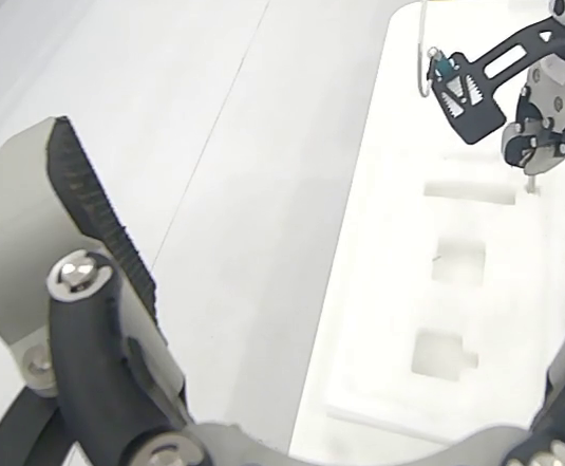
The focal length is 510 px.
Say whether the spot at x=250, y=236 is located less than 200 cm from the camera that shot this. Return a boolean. True
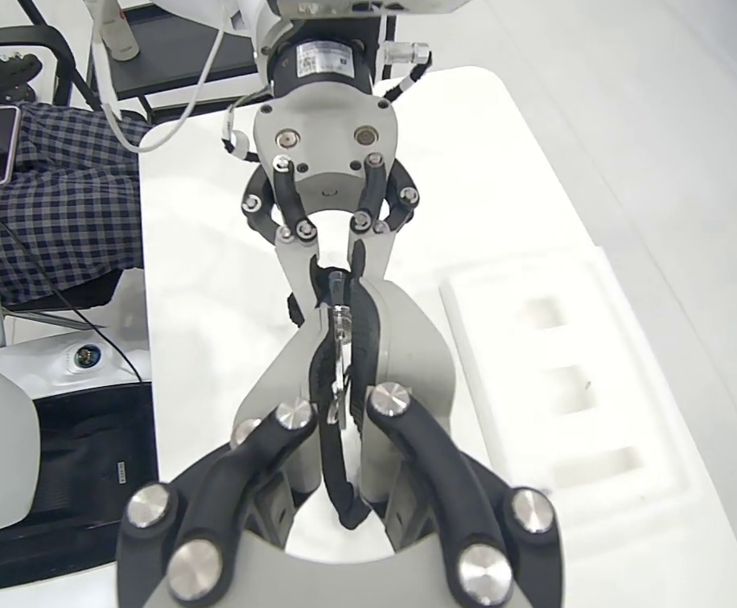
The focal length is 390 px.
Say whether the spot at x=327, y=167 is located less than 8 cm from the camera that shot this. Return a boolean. False
